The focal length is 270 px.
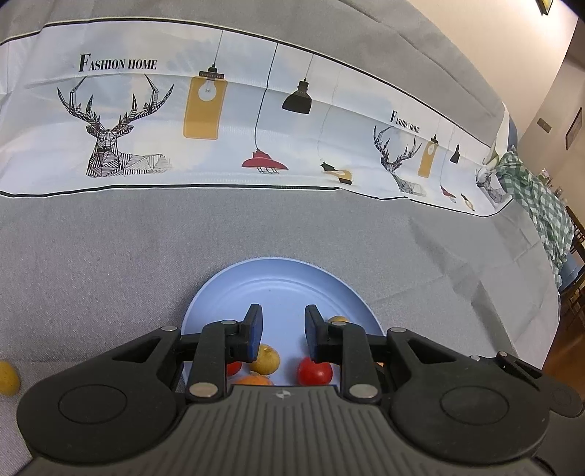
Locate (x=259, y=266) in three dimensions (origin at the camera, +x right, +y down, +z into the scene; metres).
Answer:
(-0.025, 0.020, 0.267)

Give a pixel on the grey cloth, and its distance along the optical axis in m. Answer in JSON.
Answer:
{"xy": [109, 249], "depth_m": 0.234}

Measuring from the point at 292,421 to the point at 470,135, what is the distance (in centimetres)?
103.8

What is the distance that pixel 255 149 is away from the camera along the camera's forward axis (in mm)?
449

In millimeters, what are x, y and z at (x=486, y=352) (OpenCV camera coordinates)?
(339, 178, 340)

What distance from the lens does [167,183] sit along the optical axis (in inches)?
12.67

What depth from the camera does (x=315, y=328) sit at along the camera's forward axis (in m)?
0.115

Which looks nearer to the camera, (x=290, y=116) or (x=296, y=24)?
(x=296, y=24)

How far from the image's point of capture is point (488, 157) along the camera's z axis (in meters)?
0.874

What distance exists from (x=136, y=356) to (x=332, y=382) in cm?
19.4

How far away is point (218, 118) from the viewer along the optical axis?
41.5cm

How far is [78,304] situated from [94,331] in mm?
32

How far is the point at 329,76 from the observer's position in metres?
0.439

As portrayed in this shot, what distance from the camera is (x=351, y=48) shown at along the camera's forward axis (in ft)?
1.358

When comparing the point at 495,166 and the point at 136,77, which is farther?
the point at 495,166

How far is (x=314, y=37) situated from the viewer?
378 mm

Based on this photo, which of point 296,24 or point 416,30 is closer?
point 296,24

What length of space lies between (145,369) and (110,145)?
0.390m
